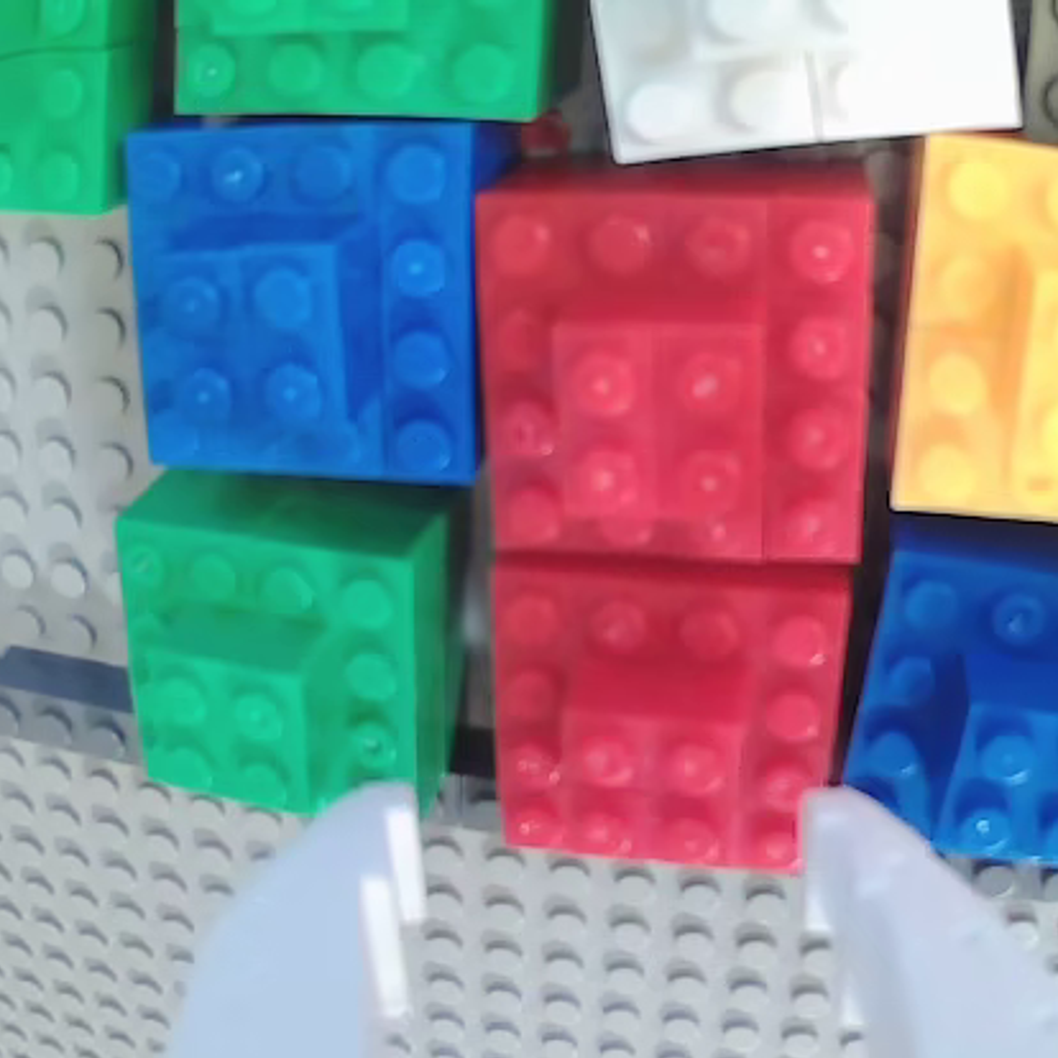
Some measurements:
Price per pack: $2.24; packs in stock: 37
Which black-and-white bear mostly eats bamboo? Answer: The giant panda.
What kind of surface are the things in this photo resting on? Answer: They are on a light grey studded baseplate.
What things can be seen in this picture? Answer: There are green, blue, red, white and yellow-orange toy brick blocks, a grey studded baseplate, and two pale gripper fingers.
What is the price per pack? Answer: The price per pack is $2.24.
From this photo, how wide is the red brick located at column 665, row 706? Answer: Approximately 1.2 inches
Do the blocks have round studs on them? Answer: Yes, they do.
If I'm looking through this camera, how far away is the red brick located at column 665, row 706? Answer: Approximately 4.8 inches
